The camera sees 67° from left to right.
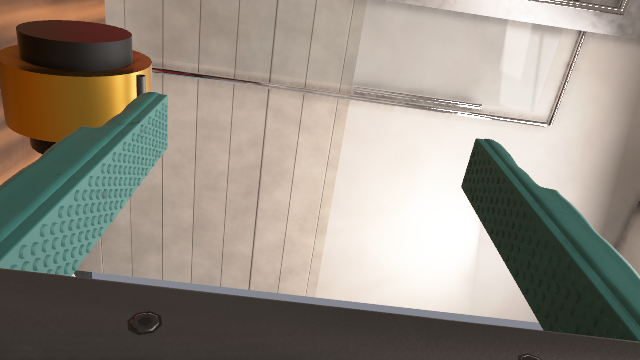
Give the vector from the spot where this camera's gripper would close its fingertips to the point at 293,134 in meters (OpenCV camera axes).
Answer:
(-0.119, -0.187, 1.960)

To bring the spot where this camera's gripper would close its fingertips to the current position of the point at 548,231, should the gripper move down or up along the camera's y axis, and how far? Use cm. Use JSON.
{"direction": "down", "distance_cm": 3.1}

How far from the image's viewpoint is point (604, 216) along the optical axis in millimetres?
2354

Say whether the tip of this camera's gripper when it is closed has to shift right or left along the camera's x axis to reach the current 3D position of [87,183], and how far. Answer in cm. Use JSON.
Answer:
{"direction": "left", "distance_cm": 6.3}

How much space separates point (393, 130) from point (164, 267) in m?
1.344

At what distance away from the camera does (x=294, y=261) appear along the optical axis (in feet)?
8.094

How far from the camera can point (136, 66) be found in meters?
0.336

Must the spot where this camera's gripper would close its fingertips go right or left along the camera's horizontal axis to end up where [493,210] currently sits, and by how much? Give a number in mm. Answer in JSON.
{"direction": "right", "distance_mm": 63}

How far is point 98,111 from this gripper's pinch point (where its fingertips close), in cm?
17.9

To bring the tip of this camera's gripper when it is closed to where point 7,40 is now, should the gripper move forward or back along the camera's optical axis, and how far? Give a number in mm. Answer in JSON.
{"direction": "forward", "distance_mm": 177}

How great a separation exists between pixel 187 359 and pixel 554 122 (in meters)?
2.347

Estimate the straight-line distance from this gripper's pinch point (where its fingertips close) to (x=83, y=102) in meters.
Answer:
0.181

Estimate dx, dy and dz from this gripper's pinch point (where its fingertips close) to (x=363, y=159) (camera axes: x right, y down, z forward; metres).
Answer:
(0.199, -0.078, 2.013)

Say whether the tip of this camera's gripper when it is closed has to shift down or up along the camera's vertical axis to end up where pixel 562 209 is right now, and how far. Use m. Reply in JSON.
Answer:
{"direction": "down", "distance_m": 0.025}

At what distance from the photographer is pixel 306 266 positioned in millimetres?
2481

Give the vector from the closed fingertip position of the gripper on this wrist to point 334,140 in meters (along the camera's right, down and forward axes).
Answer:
(0.065, -0.161, 1.973)

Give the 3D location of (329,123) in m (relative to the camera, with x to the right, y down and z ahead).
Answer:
(0.042, -0.250, 2.145)

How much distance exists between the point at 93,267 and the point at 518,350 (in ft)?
8.911

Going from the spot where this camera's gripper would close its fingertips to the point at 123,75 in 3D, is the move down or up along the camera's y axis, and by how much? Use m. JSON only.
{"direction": "up", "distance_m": 0.052}

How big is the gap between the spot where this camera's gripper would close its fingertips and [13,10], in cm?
32.6
